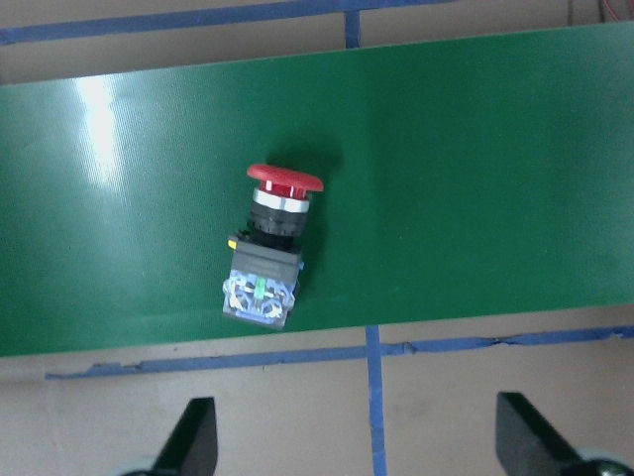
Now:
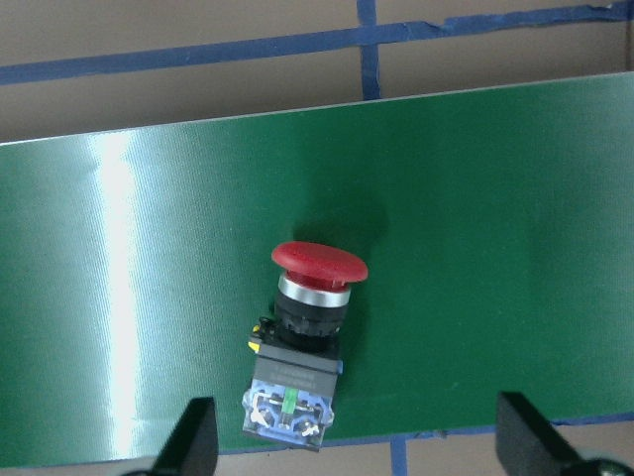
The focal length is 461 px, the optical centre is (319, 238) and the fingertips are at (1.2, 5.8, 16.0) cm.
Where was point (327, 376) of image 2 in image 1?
[289, 267]
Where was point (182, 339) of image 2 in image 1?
[175, 248]
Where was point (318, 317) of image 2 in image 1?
[282, 219]
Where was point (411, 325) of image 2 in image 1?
[363, 239]
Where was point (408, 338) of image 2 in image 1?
[361, 249]
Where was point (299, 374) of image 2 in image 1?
[267, 265]
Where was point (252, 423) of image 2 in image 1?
[230, 307]
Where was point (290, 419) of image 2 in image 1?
[260, 303]
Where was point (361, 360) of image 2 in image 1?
[320, 267]
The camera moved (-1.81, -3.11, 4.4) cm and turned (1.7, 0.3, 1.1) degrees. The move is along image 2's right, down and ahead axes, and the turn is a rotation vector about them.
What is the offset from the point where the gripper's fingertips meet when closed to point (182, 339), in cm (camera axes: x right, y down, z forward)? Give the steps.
Same point in image 1: (175, 248)
Lens distortion: small
Corrected for the turn = (175, 248) rotated by (-1.7, -0.3, -1.1) degrees = (173, 265)
Parallax in y = 265 - 339 = -74 px
Pixels from centre = 265 - 238 = 27 px
Depth = (focal length * move down - pixels from centre * move ahead) / parallax = (461 * (-3.11) - 27 * 4.4) / (-74) = (-1433.71 - 118.8) / (-74) = -1552.51 / (-74) = 21.0 cm
Right of the camera = (x - centre x) * depth / focal length = (182 - 319) * 21.0 / 461 = -6.2 cm
Down from the camera = (y - centre y) * depth / focal length = (339 - 238) * 21.0 / 461 = 4.6 cm
Offset = (right, down, depth) - fingertips = (-6.2, 4.6, 21.0) - (1.2, 5.8, 16.0) = (-7.4, -1.2, 5.0) cm
If I closed now, would that point be between the fingertips? no
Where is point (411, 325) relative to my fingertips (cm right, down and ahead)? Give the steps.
Same point in image 1: (363, 239)
Lens distortion: small
Corrected for the turn = (363, 239) rotated by (-1.7, -0.3, -1.1) degrees = (361, 252)
Parallax in y = 252 - 325 = -73 px
Pixels from centre = 252 - 238 = 14 px
Depth = (focal length * move down - pixels from centre * move ahead) / parallax = (461 * (-3.11) - 14 * 4.4) / (-73) = (-1433.71 - 61.6) / (-73) = -1495.31 / (-73) = 20.5 cm
Right of the camera = (x - centre x) * depth / focal length = (411 - 319) * 20.5 / 461 = 4.1 cm
Down from the camera = (y - centre y) * depth / focal length = (325 - 238) * 20.5 / 461 = 3.9 cm
Offset = (right, down, depth) - fingertips = (4.1, 3.9, 20.5) - (1.2, 5.8, 16.0) = (2.9, -1.9, 4.5) cm
If I closed now, would that point be between the fingertips? no
